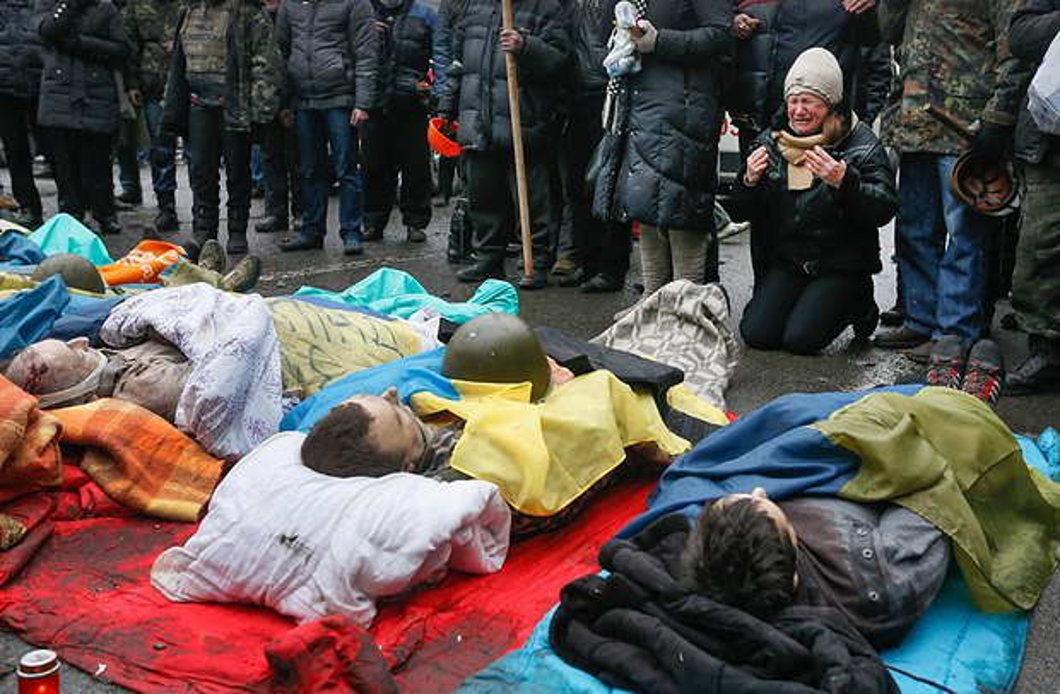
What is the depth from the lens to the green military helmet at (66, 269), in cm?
552.3
